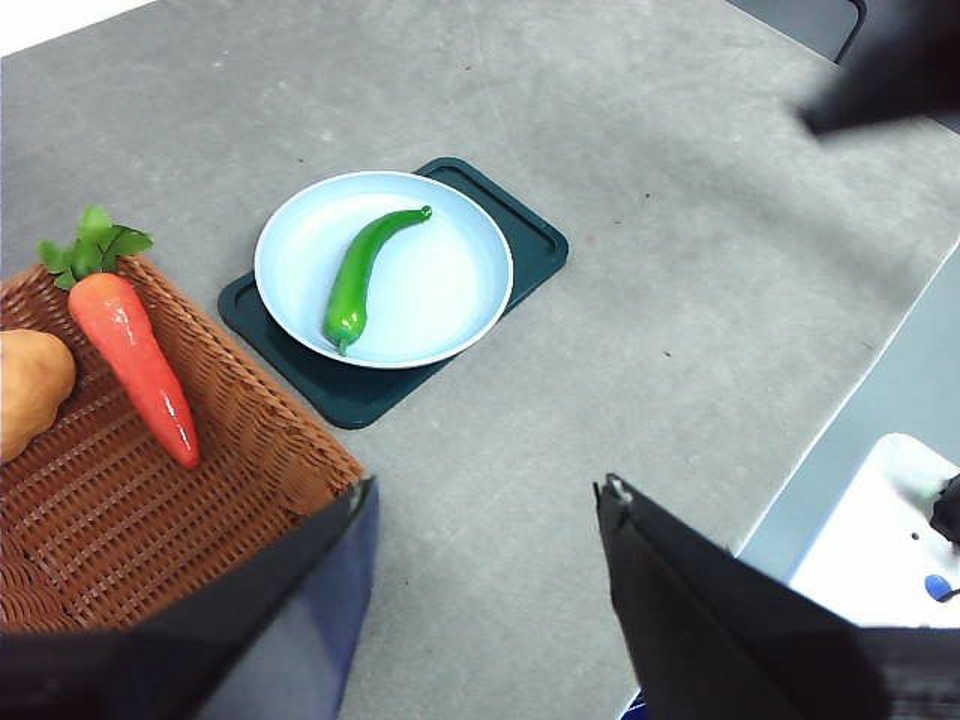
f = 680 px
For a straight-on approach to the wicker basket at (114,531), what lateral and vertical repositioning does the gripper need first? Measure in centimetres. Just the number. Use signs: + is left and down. [+22.7, +17.0]
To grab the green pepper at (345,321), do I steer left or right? left
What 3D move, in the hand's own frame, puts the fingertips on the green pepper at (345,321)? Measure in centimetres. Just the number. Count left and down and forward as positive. [+10.7, +7.6, +36.4]
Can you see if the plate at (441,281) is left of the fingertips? Yes
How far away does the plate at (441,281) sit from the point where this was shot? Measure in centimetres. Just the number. 56.9
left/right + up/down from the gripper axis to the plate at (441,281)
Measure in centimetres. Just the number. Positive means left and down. [+4.1, +6.5]
